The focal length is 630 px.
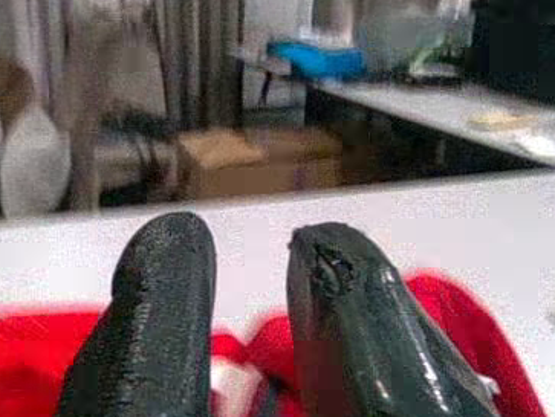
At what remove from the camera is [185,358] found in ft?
0.21

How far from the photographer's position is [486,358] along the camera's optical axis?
25.8cm

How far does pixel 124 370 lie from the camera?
0.06 m

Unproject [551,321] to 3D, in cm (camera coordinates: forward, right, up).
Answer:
(51.9, 21.3, -8.9)

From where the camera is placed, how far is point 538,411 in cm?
25.4

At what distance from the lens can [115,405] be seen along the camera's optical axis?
0.194ft

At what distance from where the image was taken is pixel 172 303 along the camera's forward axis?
7.2 cm

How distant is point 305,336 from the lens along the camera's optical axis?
82 mm

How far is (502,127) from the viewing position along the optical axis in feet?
3.87

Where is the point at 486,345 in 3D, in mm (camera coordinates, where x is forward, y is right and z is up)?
(257, 82, -54)

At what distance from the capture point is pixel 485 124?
1170 millimetres

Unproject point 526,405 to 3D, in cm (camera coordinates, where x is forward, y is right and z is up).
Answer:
(25.3, 9.5, -7.6)
